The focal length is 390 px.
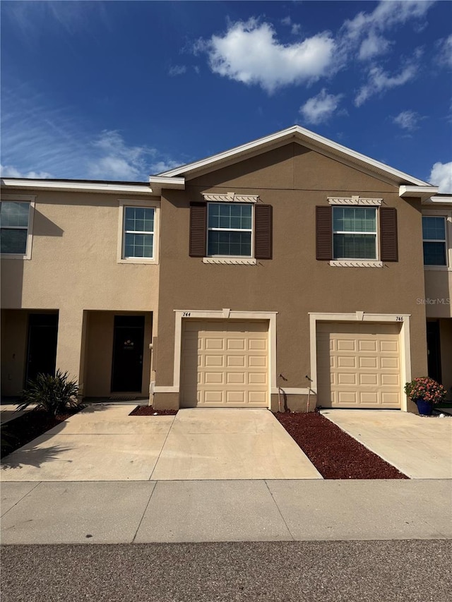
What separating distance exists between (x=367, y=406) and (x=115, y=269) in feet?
25.4

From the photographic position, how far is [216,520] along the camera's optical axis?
4.34 metres

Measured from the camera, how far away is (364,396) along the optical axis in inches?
406

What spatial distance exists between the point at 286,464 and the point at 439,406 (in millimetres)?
7173

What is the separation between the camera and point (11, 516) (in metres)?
4.48

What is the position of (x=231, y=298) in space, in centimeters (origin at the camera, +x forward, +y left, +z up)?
(1028, -14, 6)

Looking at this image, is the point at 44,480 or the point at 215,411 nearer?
the point at 44,480

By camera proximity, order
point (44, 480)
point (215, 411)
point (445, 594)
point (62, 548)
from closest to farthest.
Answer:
1. point (445, 594)
2. point (62, 548)
3. point (44, 480)
4. point (215, 411)

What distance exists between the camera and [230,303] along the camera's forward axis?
10.3 meters

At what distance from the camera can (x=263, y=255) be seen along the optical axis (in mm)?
10383

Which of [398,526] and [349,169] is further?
[349,169]

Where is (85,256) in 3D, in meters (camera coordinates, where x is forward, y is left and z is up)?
(10.95, 3.91, 1.24)

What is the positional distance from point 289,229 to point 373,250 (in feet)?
7.86

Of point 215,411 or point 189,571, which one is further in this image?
point 215,411

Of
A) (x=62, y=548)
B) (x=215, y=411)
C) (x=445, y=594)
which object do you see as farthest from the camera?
(x=215, y=411)

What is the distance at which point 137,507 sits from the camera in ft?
15.3

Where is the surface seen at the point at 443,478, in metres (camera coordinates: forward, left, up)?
(5.75, -3.18, -2.61)

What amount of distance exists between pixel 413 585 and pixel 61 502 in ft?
12.9

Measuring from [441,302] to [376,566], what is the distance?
30.8ft

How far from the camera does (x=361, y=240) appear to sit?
1073cm

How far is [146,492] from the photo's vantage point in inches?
201

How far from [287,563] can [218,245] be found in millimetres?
8032

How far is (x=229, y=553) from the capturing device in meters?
3.68
